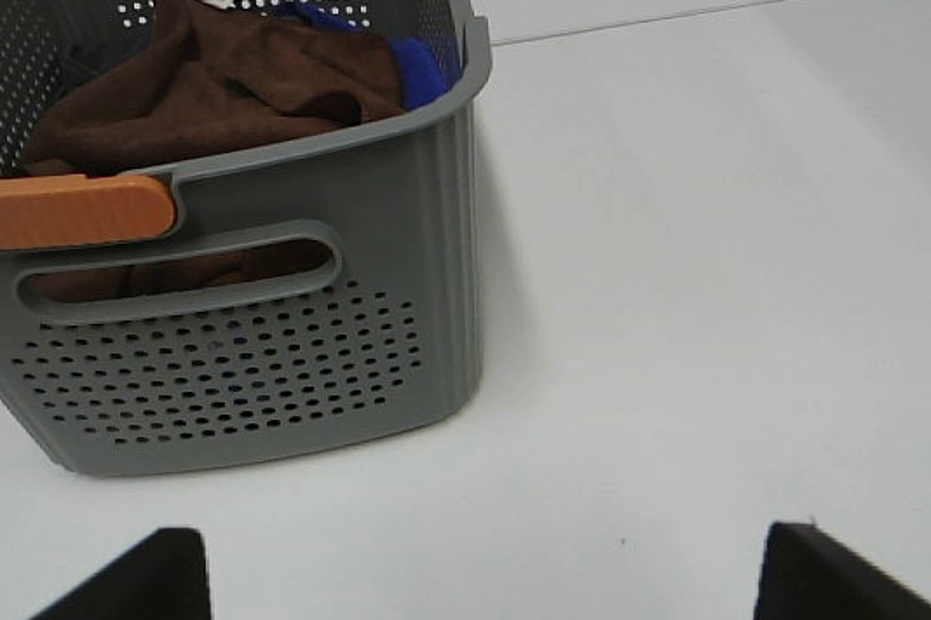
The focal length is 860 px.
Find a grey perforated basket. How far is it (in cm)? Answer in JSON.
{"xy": [358, 347], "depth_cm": 38.7}
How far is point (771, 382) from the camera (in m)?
0.466
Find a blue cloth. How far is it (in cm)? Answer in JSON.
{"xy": [424, 84], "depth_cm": 54.4}
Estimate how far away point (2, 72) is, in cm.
49.2
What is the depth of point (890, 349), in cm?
47.6
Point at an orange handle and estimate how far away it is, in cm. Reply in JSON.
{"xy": [56, 211], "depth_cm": 29.0}
